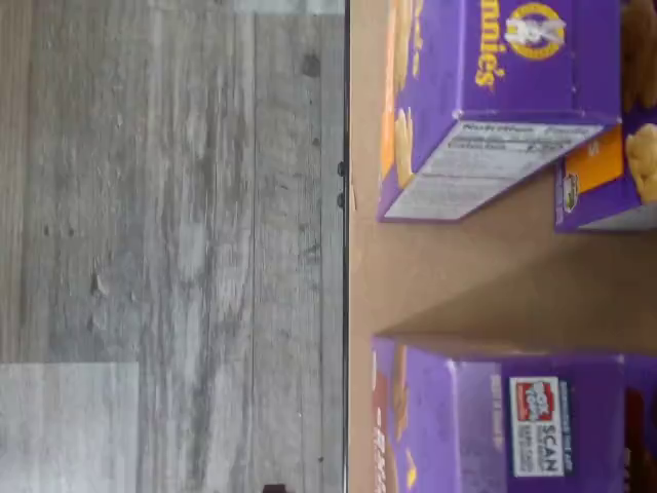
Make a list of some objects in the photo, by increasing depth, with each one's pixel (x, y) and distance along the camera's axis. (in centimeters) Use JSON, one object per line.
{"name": "purple snack box", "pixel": [556, 423], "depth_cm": 16.0}
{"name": "purple snack box", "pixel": [481, 96], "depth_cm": 17.1}
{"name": "purple snack box", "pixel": [610, 184], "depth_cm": 30.1}

